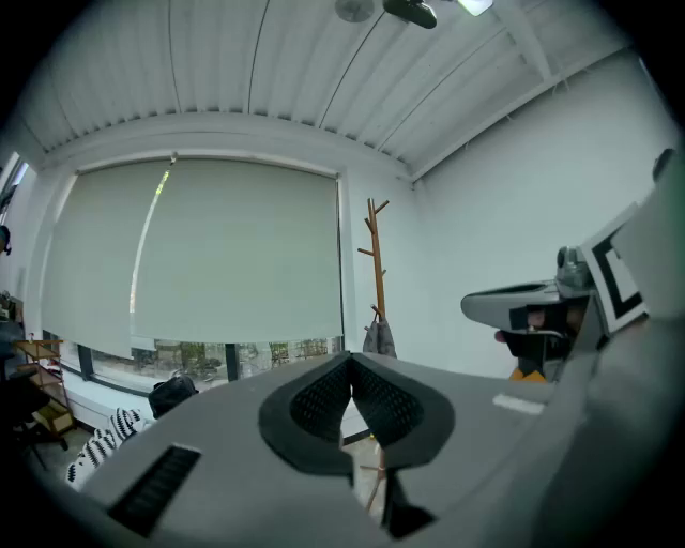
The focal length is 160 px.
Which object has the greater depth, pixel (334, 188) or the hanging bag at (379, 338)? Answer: pixel (334, 188)
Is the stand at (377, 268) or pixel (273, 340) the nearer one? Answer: the stand at (377, 268)
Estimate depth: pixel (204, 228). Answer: approx. 103.0 cm
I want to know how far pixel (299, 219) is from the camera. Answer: approx. 140.4 cm
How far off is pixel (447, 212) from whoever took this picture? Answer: approx. 158.5 cm
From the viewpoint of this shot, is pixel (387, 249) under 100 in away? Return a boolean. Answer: true
